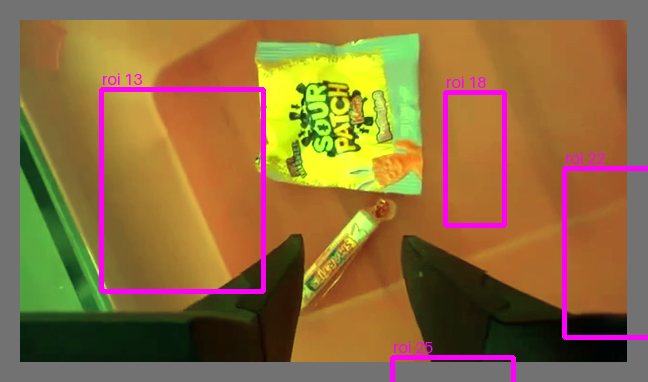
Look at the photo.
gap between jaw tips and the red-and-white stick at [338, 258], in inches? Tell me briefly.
Roughly 2.4 in.
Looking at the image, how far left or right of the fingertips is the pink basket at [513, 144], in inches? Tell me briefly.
About 3.3 in to the right.
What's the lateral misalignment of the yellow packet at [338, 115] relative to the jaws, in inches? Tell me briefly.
Roughly 0.2 in to the left.
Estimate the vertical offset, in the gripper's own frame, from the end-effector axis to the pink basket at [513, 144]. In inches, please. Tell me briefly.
I'd say 1.0 in up.
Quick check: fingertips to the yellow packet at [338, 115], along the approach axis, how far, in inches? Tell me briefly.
I'd say 2.3 in.
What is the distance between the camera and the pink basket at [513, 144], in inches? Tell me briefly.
6.0 in or so.
